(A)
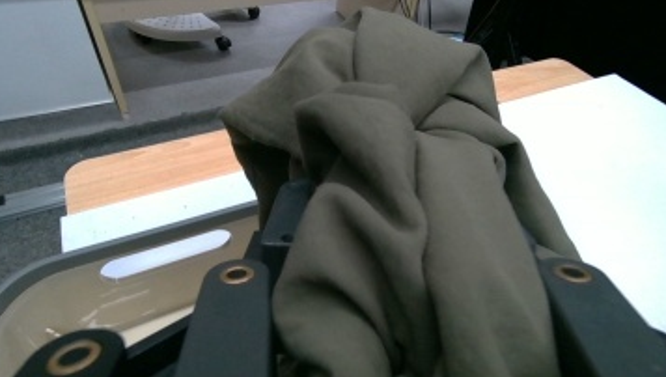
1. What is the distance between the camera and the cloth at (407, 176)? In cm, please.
~7.7 cm
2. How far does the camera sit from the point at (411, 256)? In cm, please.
~6.7 cm
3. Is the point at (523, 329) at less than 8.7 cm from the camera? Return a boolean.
true
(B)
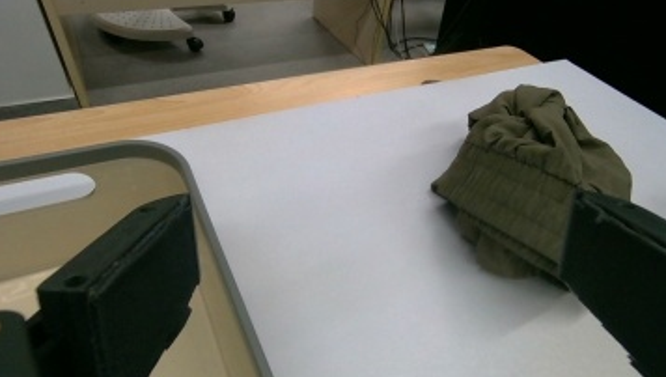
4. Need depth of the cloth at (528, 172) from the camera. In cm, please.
~26.8 cm
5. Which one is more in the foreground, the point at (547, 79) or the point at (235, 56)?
the point at (547, 79)
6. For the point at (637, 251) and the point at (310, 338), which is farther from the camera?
the point at (310, 338)
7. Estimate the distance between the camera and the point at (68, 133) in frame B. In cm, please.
~41.1 cm
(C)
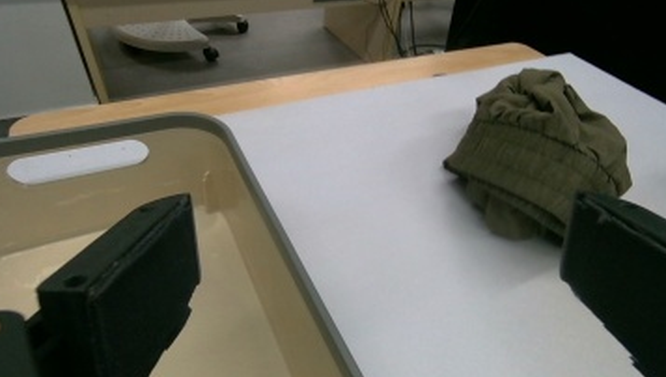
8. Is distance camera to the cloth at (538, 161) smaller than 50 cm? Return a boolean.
true
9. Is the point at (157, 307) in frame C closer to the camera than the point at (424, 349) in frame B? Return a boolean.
true
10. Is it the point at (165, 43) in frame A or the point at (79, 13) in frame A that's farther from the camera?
the point at (165, 43) in frame A
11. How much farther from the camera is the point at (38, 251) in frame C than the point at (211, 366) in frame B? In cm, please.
4.5 cm
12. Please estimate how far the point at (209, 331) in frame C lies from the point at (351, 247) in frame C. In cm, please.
~12.5 cm
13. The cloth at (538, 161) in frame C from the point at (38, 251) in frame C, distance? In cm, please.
~36.9 cm
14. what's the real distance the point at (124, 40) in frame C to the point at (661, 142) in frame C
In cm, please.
~192.7 cm
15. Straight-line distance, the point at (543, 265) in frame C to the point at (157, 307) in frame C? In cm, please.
~33.5 cm
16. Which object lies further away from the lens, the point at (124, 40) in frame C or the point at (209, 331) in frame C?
the point at (124, 40) in frame C
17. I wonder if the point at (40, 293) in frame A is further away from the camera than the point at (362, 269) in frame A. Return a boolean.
true
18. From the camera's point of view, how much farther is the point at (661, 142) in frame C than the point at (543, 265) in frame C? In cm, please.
~16.5 cm
